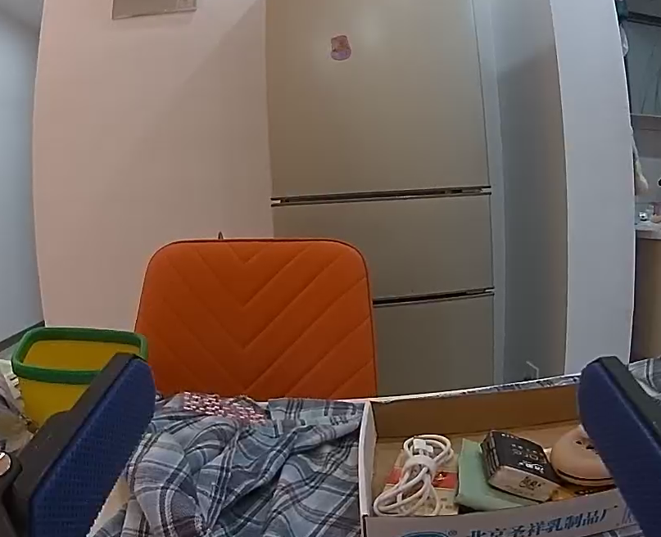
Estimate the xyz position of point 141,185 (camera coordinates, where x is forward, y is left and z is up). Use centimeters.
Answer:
(160.6, 64.3, 26.8)

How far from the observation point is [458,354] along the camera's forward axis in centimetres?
118.9

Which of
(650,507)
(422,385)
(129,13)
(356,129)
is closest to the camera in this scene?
(650,507)

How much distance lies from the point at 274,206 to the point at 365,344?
1.885 feet

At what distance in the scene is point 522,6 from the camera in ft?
4.364

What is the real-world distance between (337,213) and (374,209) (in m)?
0.086

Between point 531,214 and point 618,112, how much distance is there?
422 mm

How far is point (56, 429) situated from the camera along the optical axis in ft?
0.272

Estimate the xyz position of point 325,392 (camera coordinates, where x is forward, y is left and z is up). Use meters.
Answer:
(0.640, 0.007, -0.161)

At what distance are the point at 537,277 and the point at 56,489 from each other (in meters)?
1.544

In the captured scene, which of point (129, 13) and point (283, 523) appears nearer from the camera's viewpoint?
point (283, 523)

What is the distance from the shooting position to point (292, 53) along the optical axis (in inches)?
42.77

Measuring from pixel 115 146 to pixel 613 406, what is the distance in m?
1.750

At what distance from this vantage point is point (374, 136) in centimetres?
111.8

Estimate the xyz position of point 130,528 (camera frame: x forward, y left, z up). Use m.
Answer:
(0.266, 0.125, -0.164)

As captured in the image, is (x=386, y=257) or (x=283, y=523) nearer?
(x=283, y=523)

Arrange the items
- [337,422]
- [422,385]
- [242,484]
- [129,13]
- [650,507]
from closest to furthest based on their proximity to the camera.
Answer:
[650,507], [242,484], [337,422], [422,385], [129,13]

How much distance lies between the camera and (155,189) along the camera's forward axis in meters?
1.610

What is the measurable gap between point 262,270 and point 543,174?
3.347 feet

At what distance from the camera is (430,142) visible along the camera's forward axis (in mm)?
1126

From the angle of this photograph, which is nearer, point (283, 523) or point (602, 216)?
point (283, 523)

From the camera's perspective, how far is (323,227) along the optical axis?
1.140 metres

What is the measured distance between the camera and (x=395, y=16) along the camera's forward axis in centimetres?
108.5
